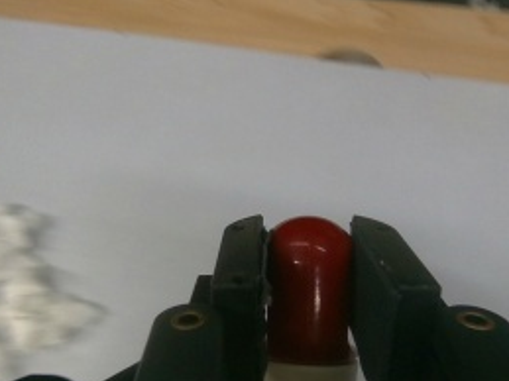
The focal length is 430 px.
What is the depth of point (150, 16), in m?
0.329
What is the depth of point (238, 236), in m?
0.096
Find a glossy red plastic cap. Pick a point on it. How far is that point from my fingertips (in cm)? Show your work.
Where the fingertips would meet: at (298, 256), depth: about 11.2 cm
Glossy red plastic cap: at (309, 246), depth: about 9.1 cm
Ahead = object depth - fingertip depth = 9.1 - 11.2 = -2.1 cm
Right of the fingertips: about 0.1 cm
Down from the fingertips: about -0.3 cm
Total distance = sqrt(ahead^2 + right^2 + down^2) = sqrt((-2.1)^2 + 0.1^2 + (-0.3)^2) = 2.1 cm
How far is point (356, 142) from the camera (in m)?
0.226
